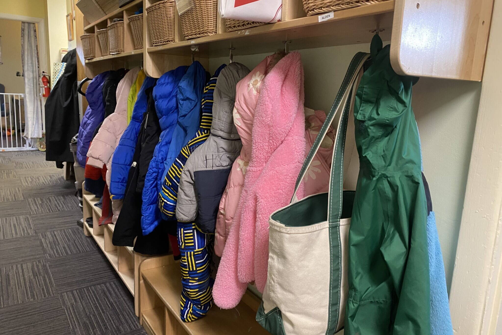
Prompt: I need to know: is the pink sleeve at pixel (x=229, y=272) nearer the camera than the tote bag handle at pixel (x=339, y=139) is? True or false?
Response: False

Prompt: Guess how far the pink fleece coat at pixel (x=265, y=181) is from the lens. I need it in m. Round it.
Response: 1.3 m

Prompt: Does the spot at pixel (x=256, y=196) sit beyond the 0.6 m mark from the camera? True or false?
Response: True

Prompt: How far is the spot at pixel (x=250, y=229) from where the picture was taken in m? Round it.
Response: 1.3 m

